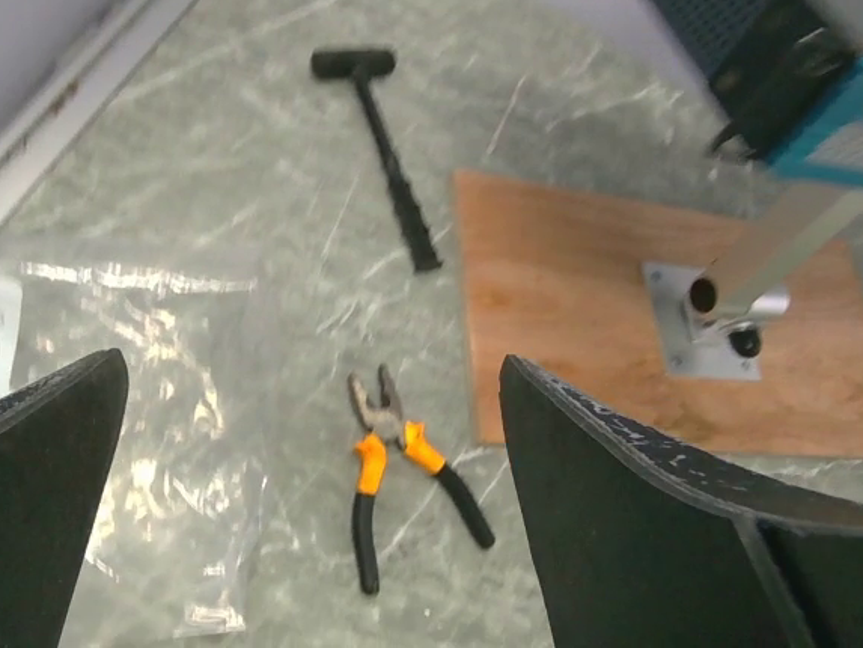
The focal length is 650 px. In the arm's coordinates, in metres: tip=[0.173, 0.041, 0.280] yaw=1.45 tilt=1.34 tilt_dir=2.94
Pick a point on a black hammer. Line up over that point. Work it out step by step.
Black hammer: at (407, 208)
Where the gripper would land: (180, 504)
Gap right in the picture ≈ 0.147 m
Gap up in the picture ≈ 0.224 m
Picture right, in the arm's axes = (cos(yaw), sin(yaw)) = (cos(1.45), sin(1.45)) = (0.121, 0.993)
Picture up, in the arm's axes = (-sin(yaw), cos(yaw)) = (-0.993, 0.121)
Move = gap right × picture right + gap up × picture up = 0.147 × (0.121, 0.993) + 0.224 × (-0.993, 0.121) = (-0.205, 0.173) m
New position = tip + move = (0.173, 0.041) + (-0.205, 0.173) = (-0.032, 0.214) m
Length of the move = √((-0.205)² + 0.173²) = 0.268 m
Lined up before moving (within 0.02 m)? 0.268 ≥ 0.02, so no
